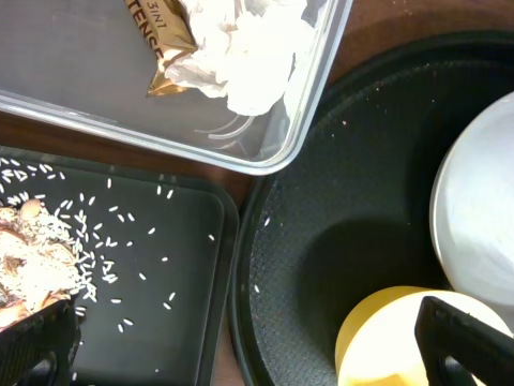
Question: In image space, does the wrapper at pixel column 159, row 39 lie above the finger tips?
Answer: Yes.

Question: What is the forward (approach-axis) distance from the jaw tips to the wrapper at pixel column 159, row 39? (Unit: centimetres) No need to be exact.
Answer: 16 cm.

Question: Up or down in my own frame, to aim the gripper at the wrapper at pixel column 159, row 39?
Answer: In the gripper's frame, the vertical direction toward the wrapper at pixel column 159, row 39 is up.

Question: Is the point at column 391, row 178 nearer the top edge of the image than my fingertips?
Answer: Yes.

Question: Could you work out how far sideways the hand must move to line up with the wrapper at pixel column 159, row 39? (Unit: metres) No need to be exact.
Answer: Roughly 0.06 m left for the wrapper at pixel column 159, row 39.

